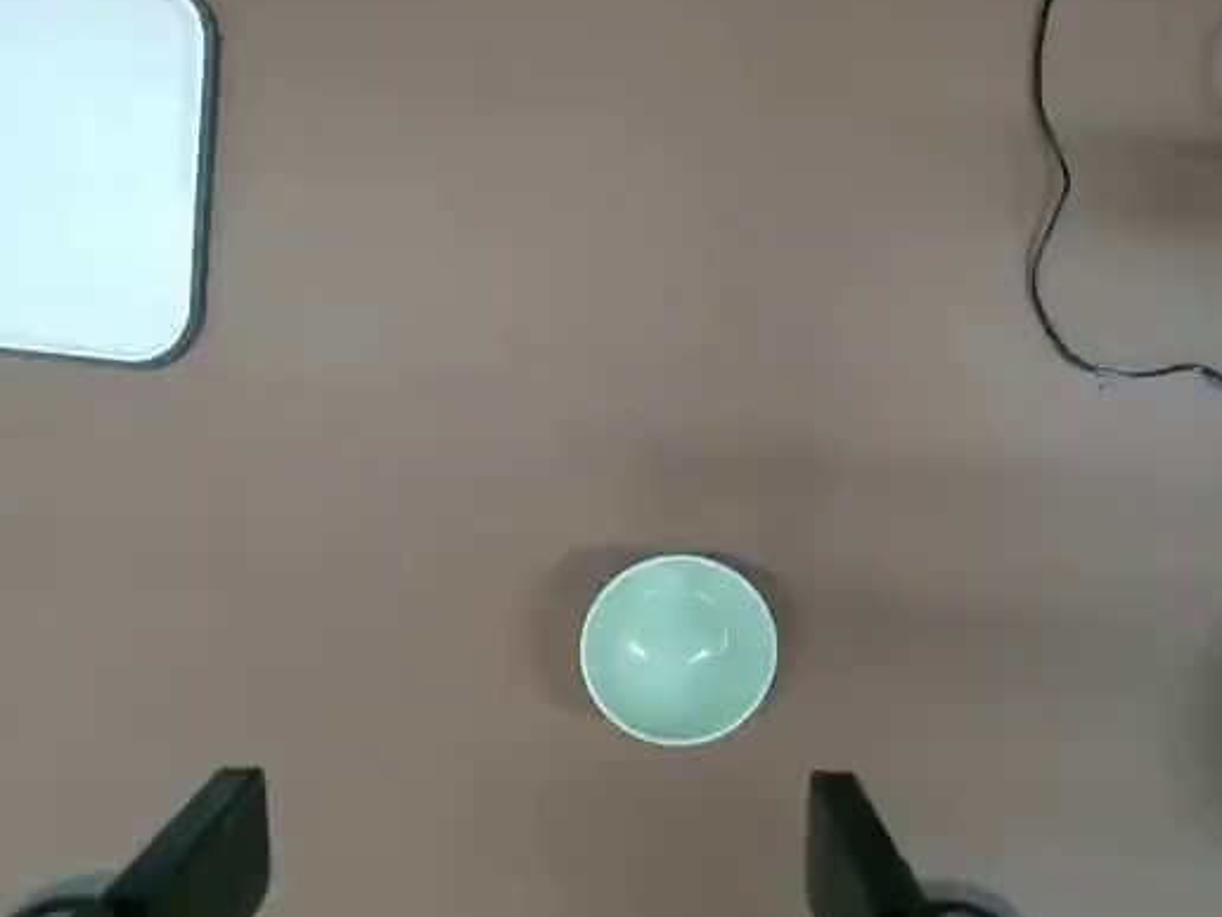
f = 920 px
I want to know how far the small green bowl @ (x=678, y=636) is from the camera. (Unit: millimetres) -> about 598 mm
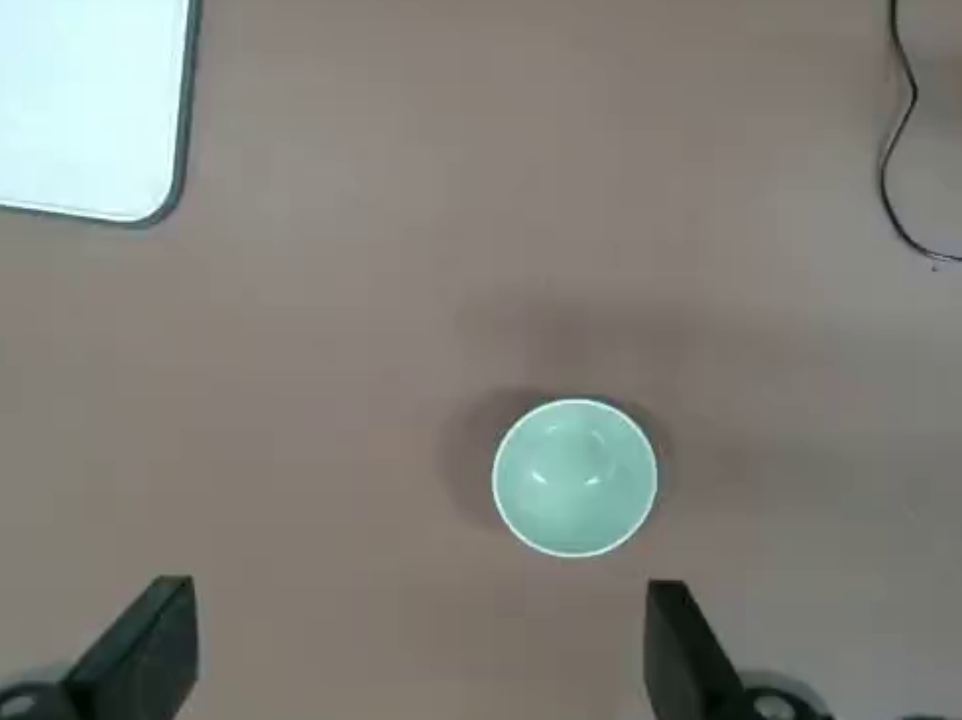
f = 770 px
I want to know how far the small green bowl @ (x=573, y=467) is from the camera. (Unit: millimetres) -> about 594 mm
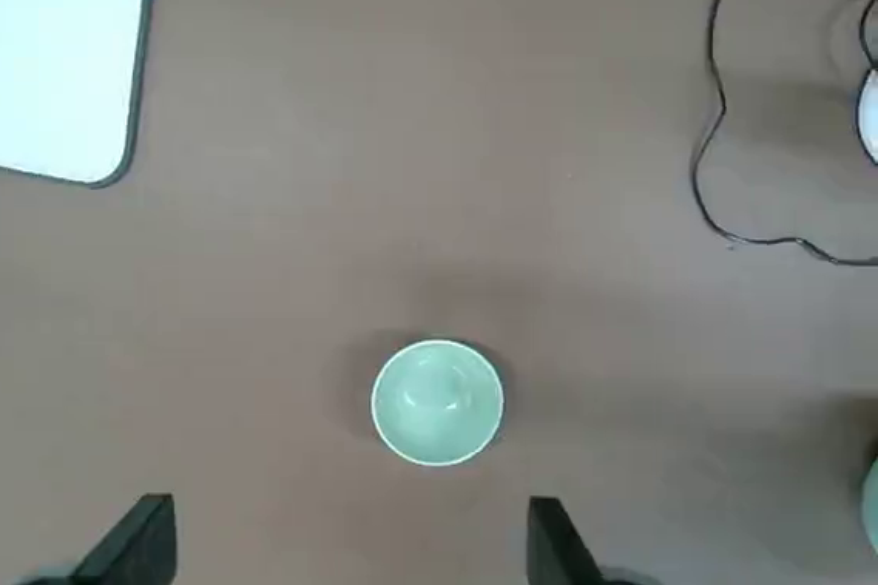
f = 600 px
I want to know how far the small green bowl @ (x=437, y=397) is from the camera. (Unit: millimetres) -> about 586 mm
